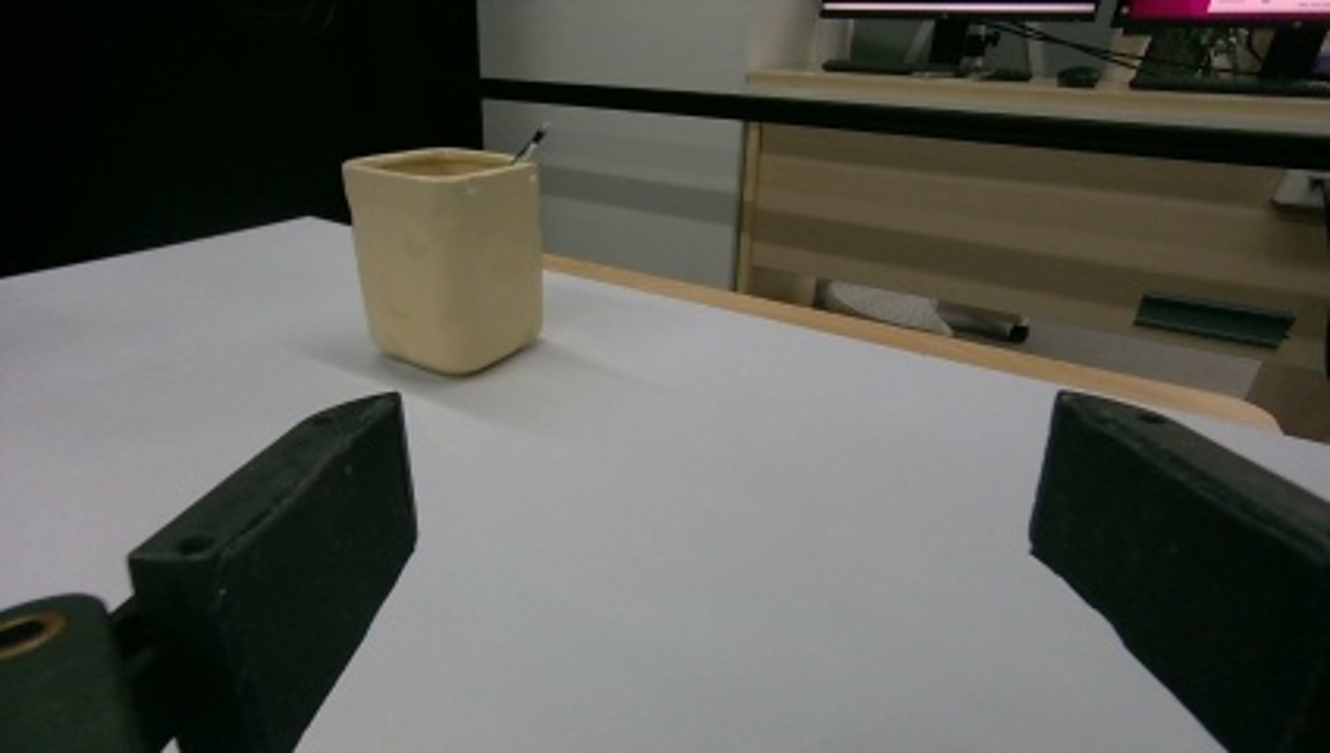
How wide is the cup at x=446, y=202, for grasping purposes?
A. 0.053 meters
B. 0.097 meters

B.

